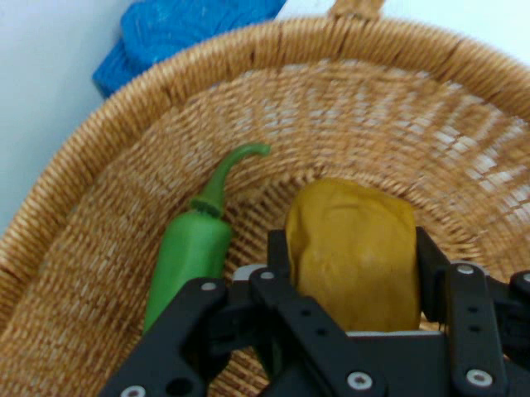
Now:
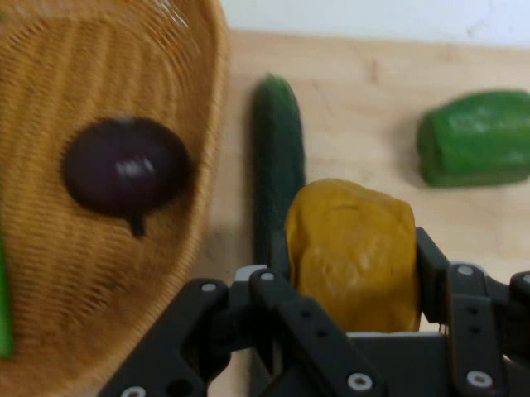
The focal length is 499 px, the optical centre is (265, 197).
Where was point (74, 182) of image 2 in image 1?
out of view
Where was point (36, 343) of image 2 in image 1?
out of view
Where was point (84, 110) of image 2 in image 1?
hidden
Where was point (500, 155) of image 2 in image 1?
out of view
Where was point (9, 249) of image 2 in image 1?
out of view
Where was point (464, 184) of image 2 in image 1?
out of view
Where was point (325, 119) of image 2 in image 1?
out of view
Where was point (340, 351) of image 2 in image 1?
on the gripper
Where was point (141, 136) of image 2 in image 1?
out of view
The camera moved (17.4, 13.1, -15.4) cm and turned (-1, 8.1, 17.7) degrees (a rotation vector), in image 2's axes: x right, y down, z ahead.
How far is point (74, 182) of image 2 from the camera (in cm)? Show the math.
In image 1: out of view, so can't triangulate
Depth ≈ 31.8 cm
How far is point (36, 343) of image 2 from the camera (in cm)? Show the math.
In image 1: out of view, so can't triangulate
Depth ≈ 34.1 cm
